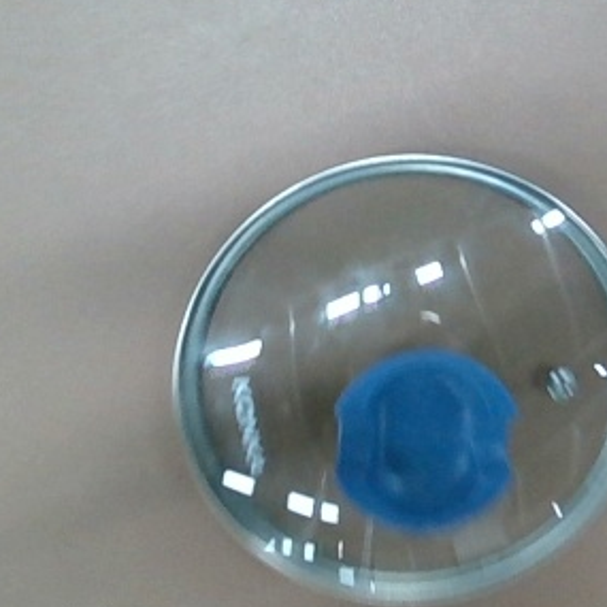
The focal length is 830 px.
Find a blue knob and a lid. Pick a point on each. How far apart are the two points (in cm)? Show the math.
Blue knob: pixel (424, 441), depth ~ 25.2 cm
Lid: pixel (412, 380), depth ~ 24.7 cm
Offset across the image ~ 2.0 cm
Depth offset = 25.2 - 24.7 = 0.5 cm
Total distance = sqrt(offset across the image**2 + depth offset**2) = sqrt(2.0**2 + 0.5**2) = 2.1 cm
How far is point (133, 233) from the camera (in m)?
0.281
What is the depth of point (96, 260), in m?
0.283
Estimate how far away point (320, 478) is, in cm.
30.7
